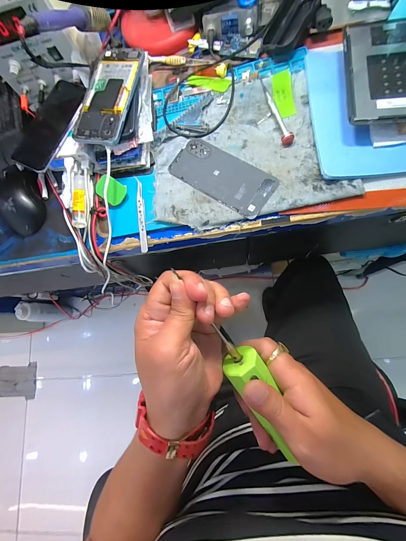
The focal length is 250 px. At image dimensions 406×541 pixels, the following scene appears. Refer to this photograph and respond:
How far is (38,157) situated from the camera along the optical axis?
0.410 meters

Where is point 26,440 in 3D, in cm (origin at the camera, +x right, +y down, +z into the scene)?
(-84.4, 81.6, 118.9)

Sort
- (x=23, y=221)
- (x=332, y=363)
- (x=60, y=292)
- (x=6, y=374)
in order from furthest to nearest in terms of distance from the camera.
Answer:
(x=6, y=374), (x=60, y=292), (x=332, y=363), (x=23, y=221)

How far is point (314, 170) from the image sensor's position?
34.7 cm

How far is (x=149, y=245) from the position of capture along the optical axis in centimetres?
38.7

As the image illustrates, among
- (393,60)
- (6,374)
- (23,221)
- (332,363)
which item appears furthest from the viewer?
(6,374)

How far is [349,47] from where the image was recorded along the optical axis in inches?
13.40

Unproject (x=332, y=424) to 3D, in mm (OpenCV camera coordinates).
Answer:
(99, 118, 190)

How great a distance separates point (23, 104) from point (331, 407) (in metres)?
0.625

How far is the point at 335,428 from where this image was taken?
18.9cm

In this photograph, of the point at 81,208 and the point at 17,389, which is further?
the point at 17,389

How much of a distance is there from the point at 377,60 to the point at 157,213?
0.360 meters

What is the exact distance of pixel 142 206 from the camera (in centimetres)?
38.3

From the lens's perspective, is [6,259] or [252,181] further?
[6,259]

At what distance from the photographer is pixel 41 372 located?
1.284 meters

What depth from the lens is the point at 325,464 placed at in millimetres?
187

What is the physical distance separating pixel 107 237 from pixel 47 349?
123.3cm

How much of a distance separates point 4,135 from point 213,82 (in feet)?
1.219

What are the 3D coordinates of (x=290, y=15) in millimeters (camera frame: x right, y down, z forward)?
(136, -396, 386)

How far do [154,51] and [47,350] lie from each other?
1399 mm

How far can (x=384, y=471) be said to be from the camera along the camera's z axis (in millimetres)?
197

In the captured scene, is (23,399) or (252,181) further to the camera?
(23,399)

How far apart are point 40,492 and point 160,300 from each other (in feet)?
5.344
